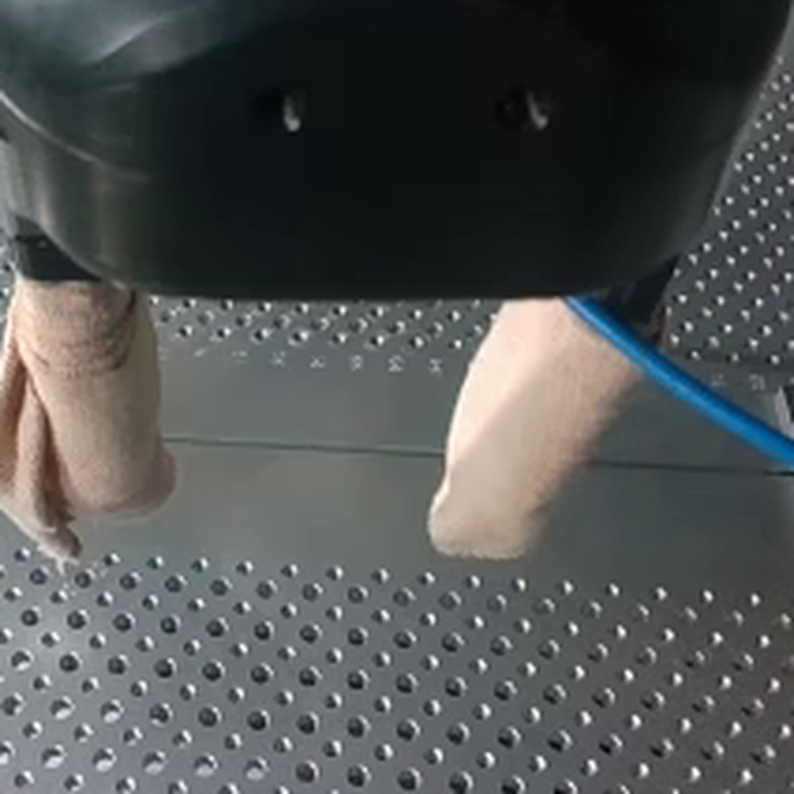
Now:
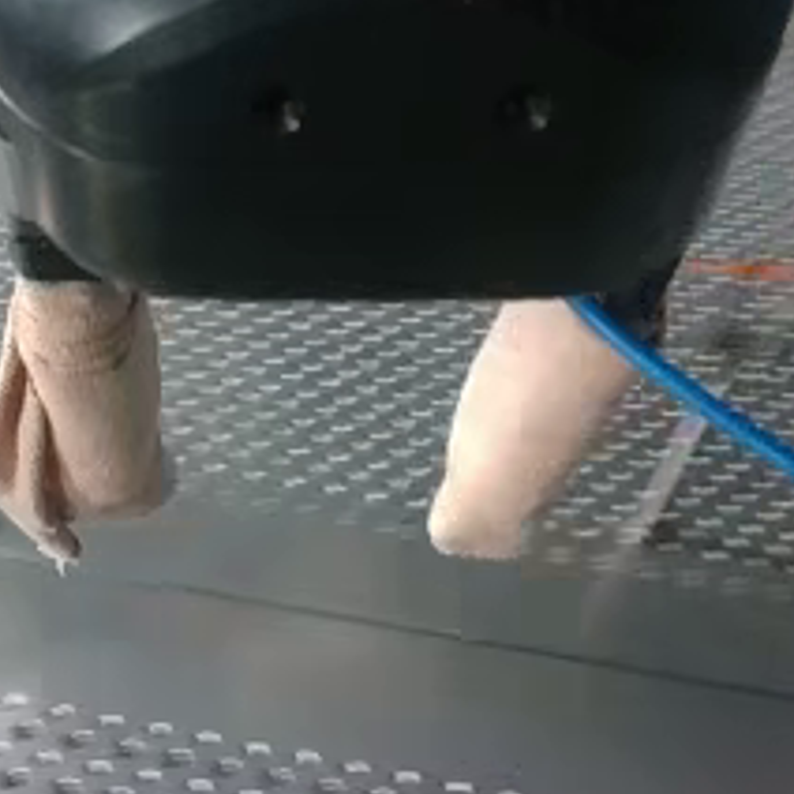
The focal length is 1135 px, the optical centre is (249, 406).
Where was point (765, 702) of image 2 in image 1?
[680, 478]
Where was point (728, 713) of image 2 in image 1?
[645, 491]
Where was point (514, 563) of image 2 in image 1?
hidden
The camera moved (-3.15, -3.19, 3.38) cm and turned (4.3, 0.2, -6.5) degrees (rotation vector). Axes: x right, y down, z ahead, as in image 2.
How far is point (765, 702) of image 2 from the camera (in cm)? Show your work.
In image 1: (680, 478)
Lens distortion: small
Corrected for the turn = (680, 478) rotated by (-4.3, -0.2, 6.5) degrees = (664, 612)
Parallax in x = 664 - 765 = -101 px
Pixels from centre = 664 - 249 = 415 px
Depth = (focal length × move right - pixels from centre × move ahead) / parallax = (1135 × (-3.15) - 415 × 3.38) / (-101) = (-3575.25 - 1402.7) / (-101) = -4977.95 / (-101) = 49.3 cm
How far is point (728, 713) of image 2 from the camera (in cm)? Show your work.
In image 1: (645, 491)
Lens distortion: small
Corrected for the turn = (645, 491) rotated by (-4.3, -0.2, 6.5) degrees = (627, 622)
Parallax in x = 627 - 728 = -101 px
Pixels from centre = 627 - 249 = 378 px
Depth = (focal length × move right - pixels from centre × move ahead) / parallax = (1135 × (-3.15) - 378 × 3.38) / (-101) = (-3575.25 - 1277.64) / (-101) = -4852.89 / (-101) = 48.0 cm
